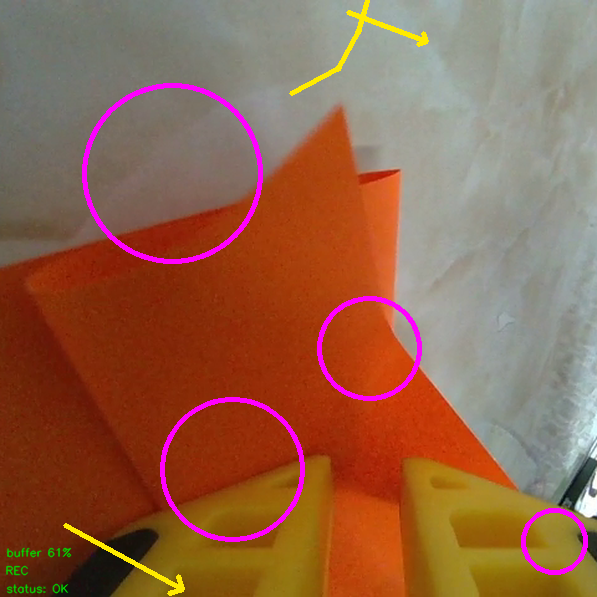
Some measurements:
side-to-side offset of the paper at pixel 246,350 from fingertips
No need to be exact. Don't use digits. left: eighteen millimetres
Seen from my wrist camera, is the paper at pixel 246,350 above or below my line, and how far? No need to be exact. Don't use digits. up: thirty-four millimetres
